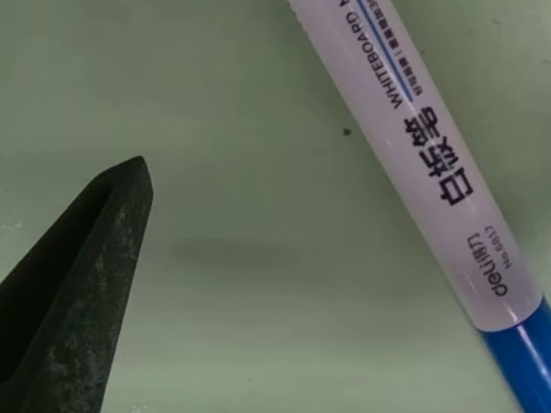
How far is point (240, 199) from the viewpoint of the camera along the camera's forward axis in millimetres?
144

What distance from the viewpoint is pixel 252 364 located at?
0.16 m

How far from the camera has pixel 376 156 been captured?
0.13m

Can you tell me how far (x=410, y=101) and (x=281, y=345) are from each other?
6.8 centimetres

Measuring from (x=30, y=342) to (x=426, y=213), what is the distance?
0.237 feet

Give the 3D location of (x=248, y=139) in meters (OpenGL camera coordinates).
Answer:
(-0.005, 0.014, -0.139)

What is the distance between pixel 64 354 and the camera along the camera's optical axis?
0.279 feet

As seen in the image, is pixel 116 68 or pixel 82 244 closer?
pixel 82 244

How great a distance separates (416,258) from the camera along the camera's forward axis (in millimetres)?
142

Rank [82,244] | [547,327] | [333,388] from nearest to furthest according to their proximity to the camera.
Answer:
1. [82,244]
2. [547,327]
3. [333,388]

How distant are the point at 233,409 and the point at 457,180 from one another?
8.2 cm

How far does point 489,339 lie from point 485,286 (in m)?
0.01

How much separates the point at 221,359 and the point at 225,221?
35 mm

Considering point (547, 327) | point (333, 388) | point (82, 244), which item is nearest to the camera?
point (82, 244)

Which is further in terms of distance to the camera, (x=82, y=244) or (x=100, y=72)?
(x=100, y=72)

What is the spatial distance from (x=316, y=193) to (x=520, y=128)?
0.04 m

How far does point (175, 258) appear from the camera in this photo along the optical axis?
0.497ft

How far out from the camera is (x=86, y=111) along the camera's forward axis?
143 mm

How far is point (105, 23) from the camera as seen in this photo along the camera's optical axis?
0.14m

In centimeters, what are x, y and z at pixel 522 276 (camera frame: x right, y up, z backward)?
(4.9, -1.4, -12.6)

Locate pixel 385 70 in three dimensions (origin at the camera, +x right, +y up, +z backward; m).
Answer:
(0.019, 0.024, -0.114)

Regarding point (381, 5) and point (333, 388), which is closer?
point (381, 5)

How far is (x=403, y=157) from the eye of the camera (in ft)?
0.39
